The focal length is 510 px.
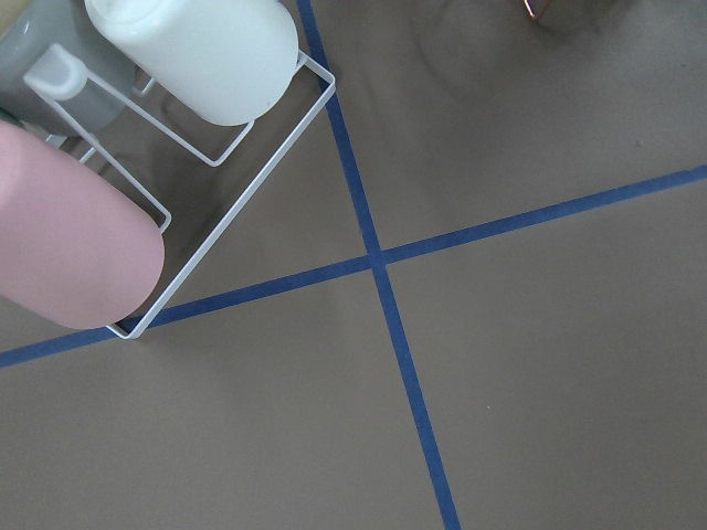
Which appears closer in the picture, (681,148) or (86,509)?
(86,509)

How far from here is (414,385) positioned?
1.123ft

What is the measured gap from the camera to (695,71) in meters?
0.376

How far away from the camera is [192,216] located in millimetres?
354

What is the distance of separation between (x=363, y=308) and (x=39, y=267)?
0.193 m

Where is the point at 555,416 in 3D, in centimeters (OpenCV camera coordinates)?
(13.4, 9.9, 34.2)

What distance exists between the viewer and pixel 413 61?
373 mm

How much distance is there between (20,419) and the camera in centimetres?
33.4

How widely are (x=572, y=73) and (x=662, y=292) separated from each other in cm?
16.9

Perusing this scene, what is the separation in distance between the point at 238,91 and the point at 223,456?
0.742 feet

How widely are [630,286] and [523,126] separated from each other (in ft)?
0.441

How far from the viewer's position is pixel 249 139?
362 mm

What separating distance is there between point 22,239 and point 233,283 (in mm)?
153

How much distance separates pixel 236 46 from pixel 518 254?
0.225 m

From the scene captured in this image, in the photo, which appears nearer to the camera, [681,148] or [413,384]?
[413,384]

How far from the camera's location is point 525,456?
1.108 ft

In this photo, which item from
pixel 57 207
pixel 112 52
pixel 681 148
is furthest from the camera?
pixel 681 148

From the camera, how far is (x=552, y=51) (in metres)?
0.376

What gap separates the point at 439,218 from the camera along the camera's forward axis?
358 mm

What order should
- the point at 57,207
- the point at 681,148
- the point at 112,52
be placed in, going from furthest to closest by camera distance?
the point at 681,148 → the point at 112,52 → the point at 57,207

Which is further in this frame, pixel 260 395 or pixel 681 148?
pixel 681 148

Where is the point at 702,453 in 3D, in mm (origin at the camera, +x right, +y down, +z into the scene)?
(232, 123, 340)

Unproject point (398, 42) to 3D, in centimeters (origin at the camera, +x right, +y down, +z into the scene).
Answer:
(3.2, -16.5, 37.5)
